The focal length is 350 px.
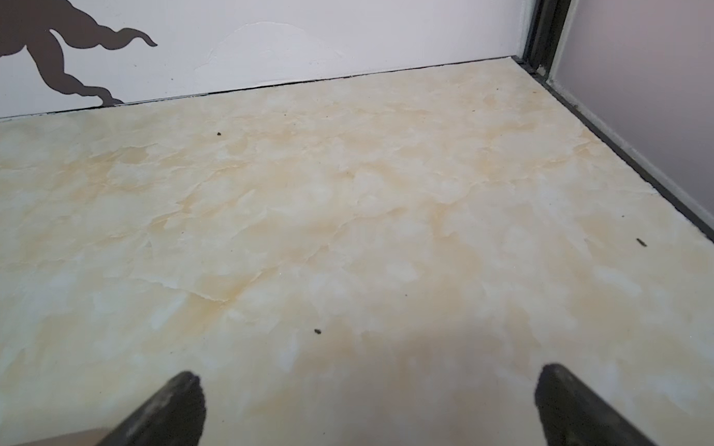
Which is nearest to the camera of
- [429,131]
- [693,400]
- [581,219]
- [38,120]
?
[693,400]

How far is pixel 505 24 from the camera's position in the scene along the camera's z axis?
0.432 metres

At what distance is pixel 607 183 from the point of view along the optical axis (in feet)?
0.859

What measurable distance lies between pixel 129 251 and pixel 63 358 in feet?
0.231

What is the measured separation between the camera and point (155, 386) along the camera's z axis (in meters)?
0.194

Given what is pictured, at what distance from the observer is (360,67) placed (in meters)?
0.447

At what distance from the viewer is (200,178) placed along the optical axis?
30.3cm

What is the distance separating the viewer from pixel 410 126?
332 millimetres

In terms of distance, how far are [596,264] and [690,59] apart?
21.5cm

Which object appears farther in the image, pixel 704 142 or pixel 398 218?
pixel 704 142

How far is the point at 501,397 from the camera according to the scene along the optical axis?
0.577ft

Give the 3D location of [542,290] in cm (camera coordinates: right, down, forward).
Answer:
(11.1, 3.7, 20.9)

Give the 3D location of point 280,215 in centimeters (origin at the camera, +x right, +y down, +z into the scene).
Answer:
(-5.8, -0.7, 26.7)

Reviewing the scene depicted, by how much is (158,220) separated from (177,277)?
2.41 inches

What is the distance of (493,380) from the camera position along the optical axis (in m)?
0.180

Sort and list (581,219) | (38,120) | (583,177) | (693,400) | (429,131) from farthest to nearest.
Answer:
(38,120)
(429,131)
(583,177)
(581,219)
(693,400)

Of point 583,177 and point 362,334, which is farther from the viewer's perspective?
point 583,177

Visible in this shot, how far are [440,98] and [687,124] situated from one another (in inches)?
8.66

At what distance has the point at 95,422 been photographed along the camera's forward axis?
0.606 ft

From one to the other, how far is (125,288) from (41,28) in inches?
13.98

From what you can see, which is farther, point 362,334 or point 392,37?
point 392,37

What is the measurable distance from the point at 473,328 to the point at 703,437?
0.338ft

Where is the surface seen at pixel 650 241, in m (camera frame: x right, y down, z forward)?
(0.194, 0.011, 0.225)
